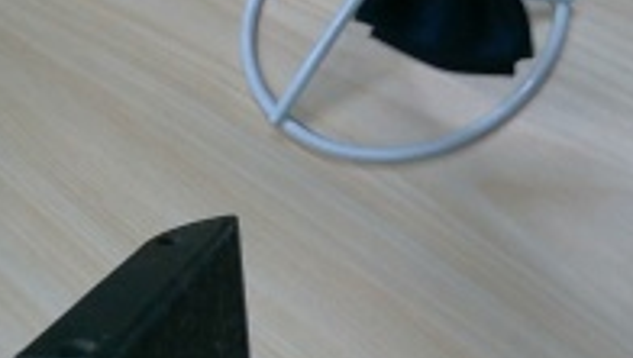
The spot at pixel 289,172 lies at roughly 28 cm from the camera.
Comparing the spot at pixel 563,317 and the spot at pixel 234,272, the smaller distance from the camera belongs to the spot at pixel 234,272.
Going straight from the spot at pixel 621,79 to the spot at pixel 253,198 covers 15 cm.
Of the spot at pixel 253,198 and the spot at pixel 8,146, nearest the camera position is the spot at pixel 253,198.
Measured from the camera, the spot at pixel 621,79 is 25 cm away.
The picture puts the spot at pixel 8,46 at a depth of 36 cm.
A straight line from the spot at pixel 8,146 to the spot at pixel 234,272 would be 27 cm long.
